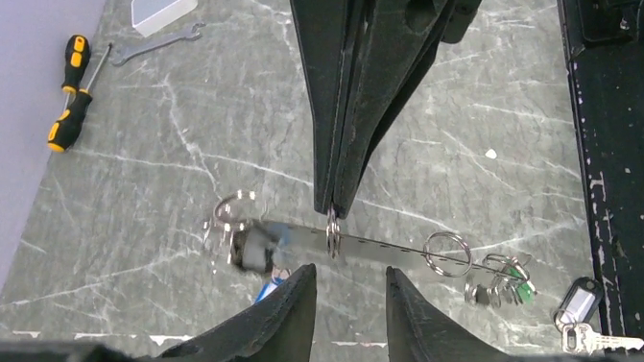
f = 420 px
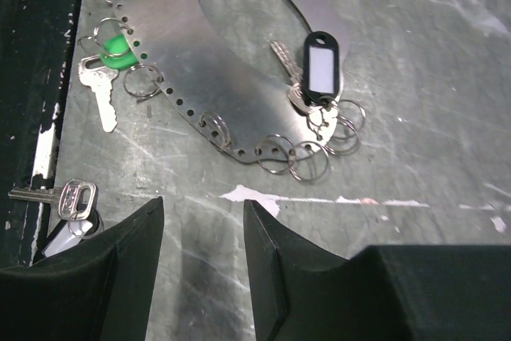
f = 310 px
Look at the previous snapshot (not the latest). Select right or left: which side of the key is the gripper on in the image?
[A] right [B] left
B
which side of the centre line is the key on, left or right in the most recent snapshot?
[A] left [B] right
A
